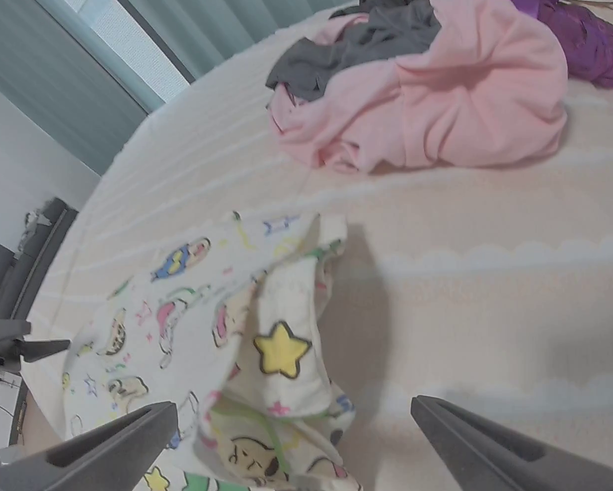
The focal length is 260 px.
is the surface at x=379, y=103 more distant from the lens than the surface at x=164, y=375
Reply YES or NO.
YES
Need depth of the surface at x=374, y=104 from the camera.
18.2 cm
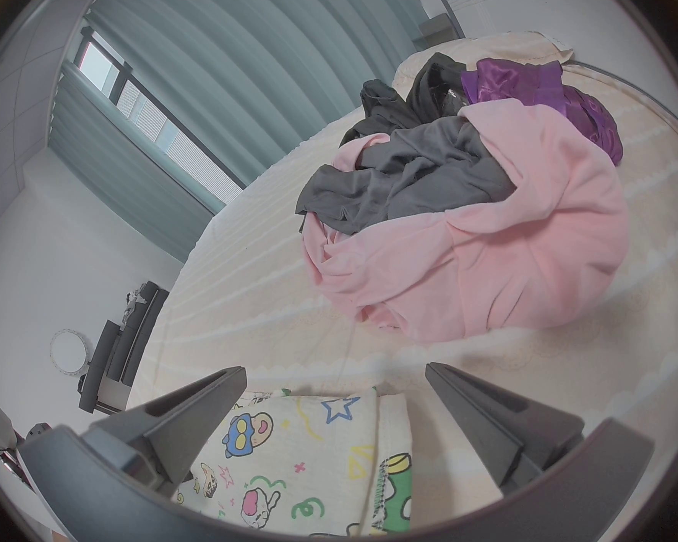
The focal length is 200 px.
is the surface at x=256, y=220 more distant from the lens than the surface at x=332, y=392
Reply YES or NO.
YES
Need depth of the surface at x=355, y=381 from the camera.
15.1 cm
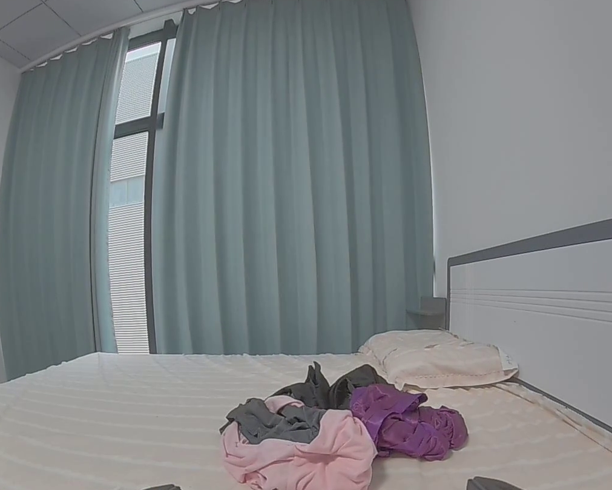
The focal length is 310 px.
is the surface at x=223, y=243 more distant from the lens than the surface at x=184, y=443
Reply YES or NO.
YES
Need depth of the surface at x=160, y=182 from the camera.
201.3 cm
